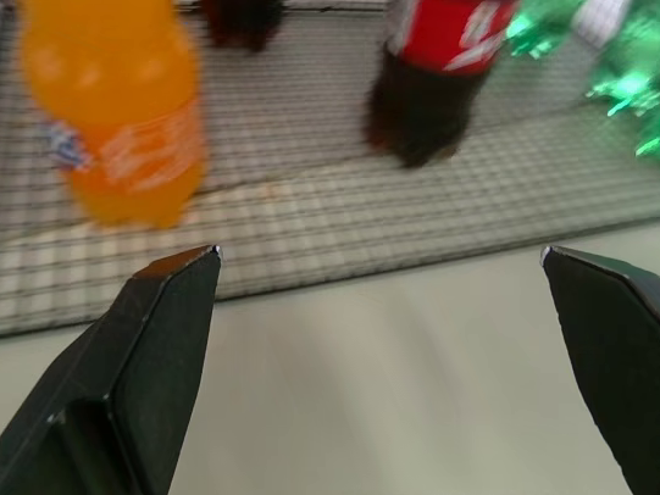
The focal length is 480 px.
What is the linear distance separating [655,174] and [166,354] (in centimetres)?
33.6

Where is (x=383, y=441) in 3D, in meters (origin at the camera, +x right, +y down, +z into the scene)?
(0.020, 0.073, 0.180)

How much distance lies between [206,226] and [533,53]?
1.015ft

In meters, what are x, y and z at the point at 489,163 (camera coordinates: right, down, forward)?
(0.097, -0.051, 0.289)

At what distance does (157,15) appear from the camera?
0.555 feet

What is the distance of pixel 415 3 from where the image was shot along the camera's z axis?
0.218 m

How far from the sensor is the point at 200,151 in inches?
8.77

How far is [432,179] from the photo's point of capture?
0.900 feet

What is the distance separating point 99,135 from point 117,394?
0.153 meters

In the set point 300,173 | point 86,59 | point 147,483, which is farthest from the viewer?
point 300,173

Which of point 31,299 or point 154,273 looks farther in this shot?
point 31,299

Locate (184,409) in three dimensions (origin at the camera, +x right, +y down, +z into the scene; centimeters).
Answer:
(-2.4, 2.7, 8.2)

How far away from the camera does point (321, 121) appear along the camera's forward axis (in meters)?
0.298

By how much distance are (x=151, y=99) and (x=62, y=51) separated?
0.032 metres

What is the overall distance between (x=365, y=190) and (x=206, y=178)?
0.278 feet

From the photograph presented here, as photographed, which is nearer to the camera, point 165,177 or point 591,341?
point 591,341

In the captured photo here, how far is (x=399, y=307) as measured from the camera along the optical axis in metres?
0.217

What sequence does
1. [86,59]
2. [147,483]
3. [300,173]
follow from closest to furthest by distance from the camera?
[147,483]
[86,59]
[300,173]

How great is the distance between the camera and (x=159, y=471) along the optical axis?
0.232ft

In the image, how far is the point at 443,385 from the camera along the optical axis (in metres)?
0.195

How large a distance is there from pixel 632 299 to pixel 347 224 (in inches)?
6.95

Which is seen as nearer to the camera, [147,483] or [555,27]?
[147,483]

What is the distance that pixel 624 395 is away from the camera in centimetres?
7.5
